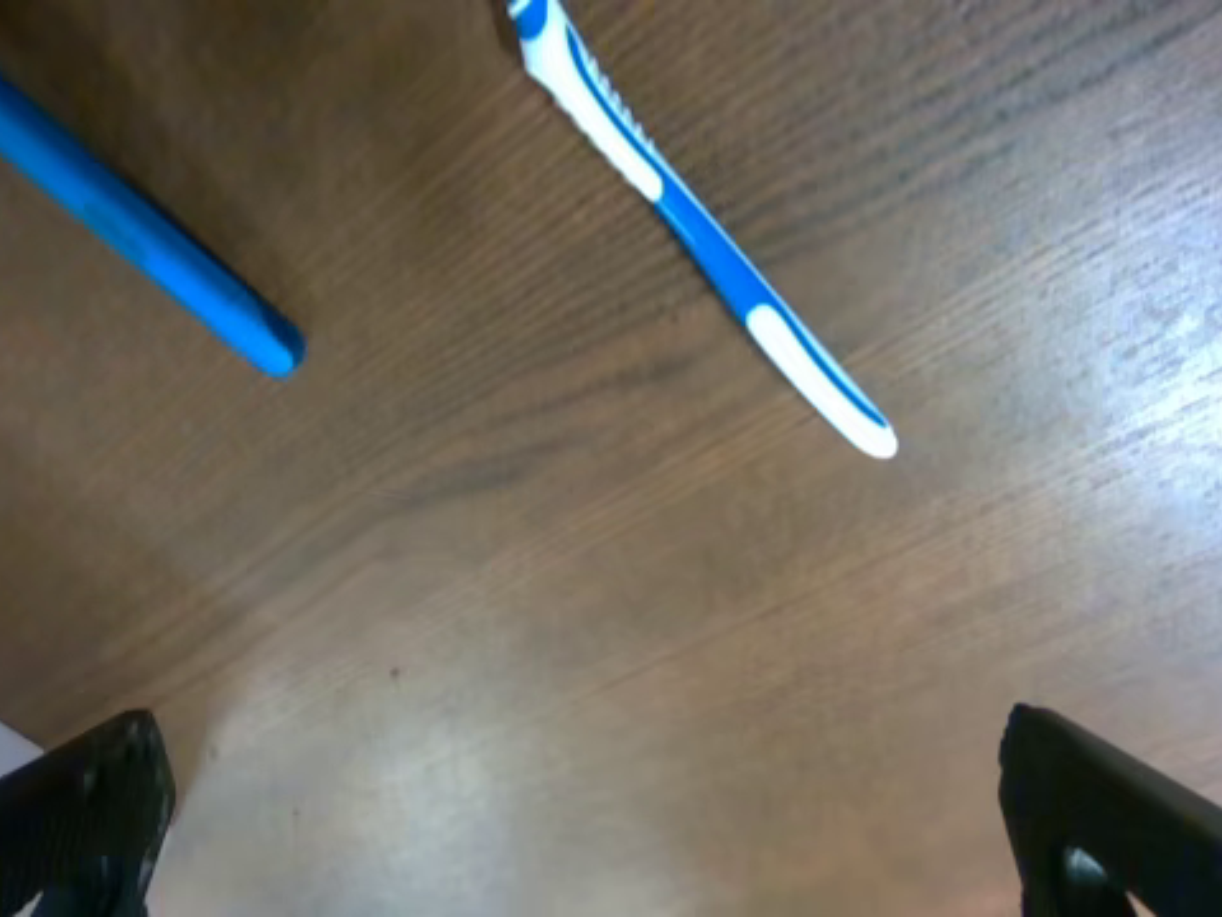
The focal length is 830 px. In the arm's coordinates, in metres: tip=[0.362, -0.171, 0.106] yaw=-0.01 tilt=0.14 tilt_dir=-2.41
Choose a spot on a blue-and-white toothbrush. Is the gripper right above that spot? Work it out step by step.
Blue-and-white toothbrush: at (558, 59)
Spot straight below the gripper: (617, 361)
Offset right in the picture ~ -0.012 m
Offset up in the picture ~ 0.065 m
Picture right, in the arm's axes = (cos(yaw), sin(yaw)) = (cos(-0.01), sin(-0.01)) = (1.000, -0.010)
Picture up, in the arm's axes = (-sin(yaw), cos(yaw)) = (0.010, 1.000)
Move = offset right * picture right + offset up * picture up = -0.012 * (1.000, -0.010) + 0.065 * (0.010, 1.000) = (-0.011, 0.065) m
Target = tip + move = (0.362, -0.171) + (-0.011, 0.065) = (0.351, -0.106) m
Length of the move = sqrt((-0.011)**2 + 0.065**2) = 0.066 m
Lined up (within 0.02 m)? 0.066 >= 0.02, so no
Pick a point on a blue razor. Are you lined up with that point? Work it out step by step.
Blue razor: at (128, 212)
Spot straight below the gripper: (617, 361)
Offset right in the picture ~ -0.104 m
Offset up in the picture ~ 0.035 m
Picture right, in the arm's axes = (cos(yaw), sin(yaw)) = (cos(-0.01), sin(-0.01)) = (1.000, -0.010)
Picture up, in the arm's axes = (-sin(yaw), cos(yaw)) = (0.010, 1.000)
Move = offset right * picture right + offset up * picture up = -0.104 * (1.000, -0.010) + 0.035 * (0.010, 1.000) = (-0.104, 0.036) m
Target = tip + move = (0.362, -0.171) + (-0.104, 0.036) = (0.258, -0.135) m
Length of the move = sqrt((-0.104)**2 + 0.036**2) = 0.110 m
Lined up (within 0.02 m)? 0.110 >= 0.02, so no
